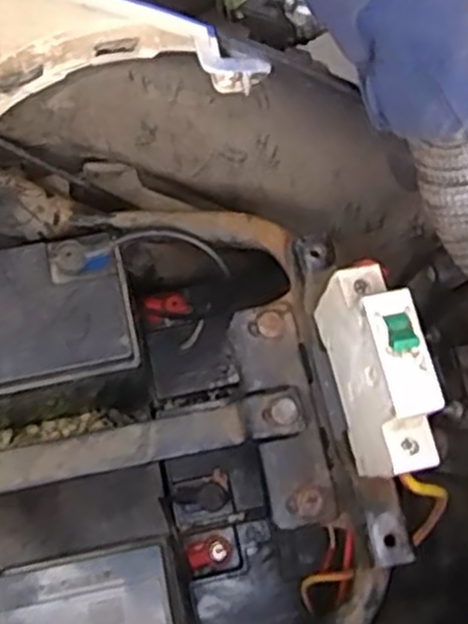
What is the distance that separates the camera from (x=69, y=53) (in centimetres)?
35.9

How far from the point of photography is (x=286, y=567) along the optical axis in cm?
47.7

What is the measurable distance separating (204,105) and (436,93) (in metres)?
0.160

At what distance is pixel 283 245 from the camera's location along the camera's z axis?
39.7 centimetres

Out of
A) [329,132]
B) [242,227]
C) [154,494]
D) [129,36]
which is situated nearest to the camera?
[129,36]

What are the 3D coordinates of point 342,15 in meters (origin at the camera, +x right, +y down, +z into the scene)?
(0.035, -0.097, 0.249)

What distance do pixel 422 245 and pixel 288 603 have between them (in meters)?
0.229

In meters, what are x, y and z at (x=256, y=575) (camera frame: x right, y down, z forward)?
(0.013, 0.158, 0.478)

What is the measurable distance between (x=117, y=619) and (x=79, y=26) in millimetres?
273

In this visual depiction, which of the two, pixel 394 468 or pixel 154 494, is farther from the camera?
pixel 154 494

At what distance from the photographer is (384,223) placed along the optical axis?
403 millimetres

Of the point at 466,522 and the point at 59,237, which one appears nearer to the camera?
the point at 466,522

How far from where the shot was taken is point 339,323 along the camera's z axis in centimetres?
31.8

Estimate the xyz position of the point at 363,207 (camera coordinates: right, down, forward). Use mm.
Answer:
(67, -54, 404)

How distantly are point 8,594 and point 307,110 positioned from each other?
26.3cm

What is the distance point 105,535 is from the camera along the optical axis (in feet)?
1.612

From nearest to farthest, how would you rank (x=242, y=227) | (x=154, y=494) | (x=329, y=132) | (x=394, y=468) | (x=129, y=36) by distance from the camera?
1. (x=394, y=468)
2. (x=129, y=36)
3. (x=329, y=132)
4. (x=242, y=227)
5. (x=154, y=494)

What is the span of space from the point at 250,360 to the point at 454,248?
140mm

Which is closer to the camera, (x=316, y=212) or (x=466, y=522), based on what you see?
(x=466, y=522)

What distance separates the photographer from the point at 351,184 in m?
0.394

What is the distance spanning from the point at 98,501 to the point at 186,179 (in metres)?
0.210

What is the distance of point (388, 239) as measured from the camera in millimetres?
407

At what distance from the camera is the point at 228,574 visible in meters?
0.478
